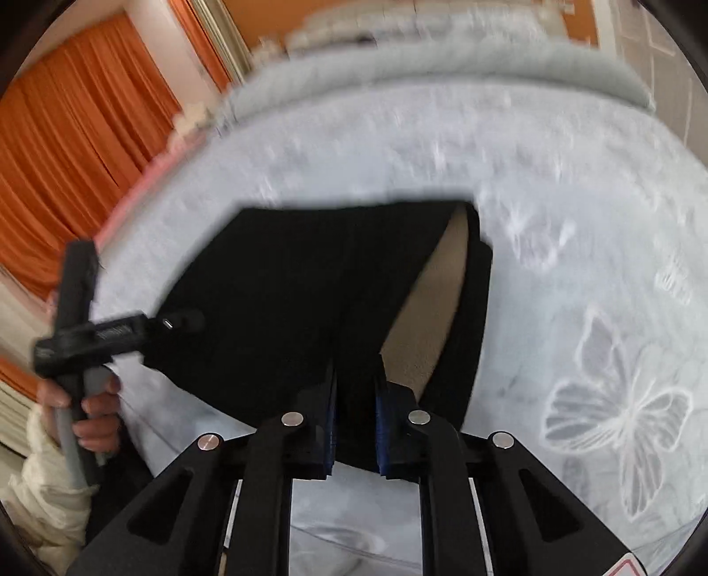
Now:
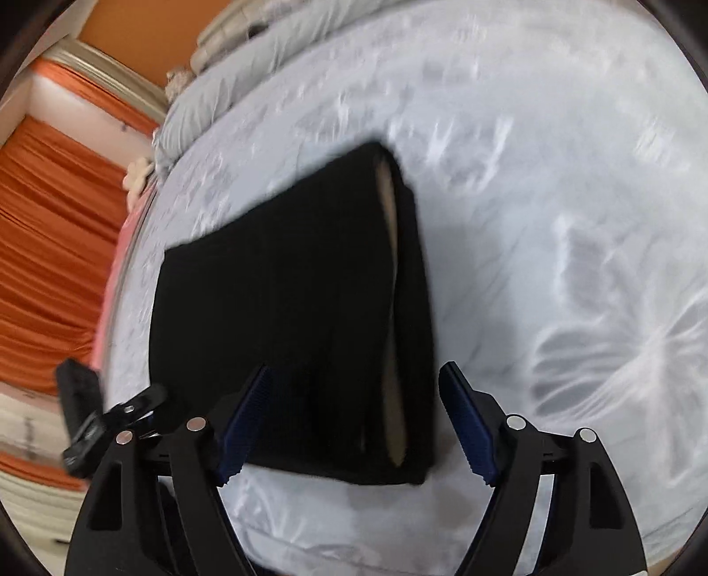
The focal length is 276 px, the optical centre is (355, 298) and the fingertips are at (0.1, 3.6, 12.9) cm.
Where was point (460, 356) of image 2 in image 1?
[501, 382]
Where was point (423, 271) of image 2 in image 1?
[485, 314]
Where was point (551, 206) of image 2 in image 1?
[587, 298]
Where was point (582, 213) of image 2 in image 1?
[606, 310]
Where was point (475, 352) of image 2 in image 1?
[513, 381]
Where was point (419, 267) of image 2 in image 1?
[483, 310]
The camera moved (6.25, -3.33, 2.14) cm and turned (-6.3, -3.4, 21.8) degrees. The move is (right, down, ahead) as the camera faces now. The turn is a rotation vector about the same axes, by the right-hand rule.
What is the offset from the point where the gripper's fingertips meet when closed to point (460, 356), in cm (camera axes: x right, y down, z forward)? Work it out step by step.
Same point in image 1: (501, 382)
Lens distortion: too large to triangulate
Depth ≈ 13.5 cm
Right of the camera ≈ 5.5 cm
Down from the camera ≈ 3.1 cm
From the fingertips = (right, down, depth) − fingertips = (5.5, 3.1, 13.5) − (0.1, 3.6, 12.9) = (5.4, -0.5, 0.6) cm
Is that point where the fingertips would close? no
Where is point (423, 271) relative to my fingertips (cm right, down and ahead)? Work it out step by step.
Same point in image 1: (485, 314)
Lens distortion: too large to triangulate
Depth ≈ 15.5 cm
Right of the camera = (x − centre x) × depth / focal length = (423 − 355) × 15.5 / 276 = 3.8 cm
Down from the camera = (y − centre y) × depth / focal length = (271 − 298) × 15.5 / 276 = -1.5 cm
From the fingertips = (right, down, depth) − fingertips = (3.8, -1.5, 15.5) − (0.1, 3.6, 12.9) = (3.7, -5.1, 2.6) cm
Is that point where the fingertips would close? no
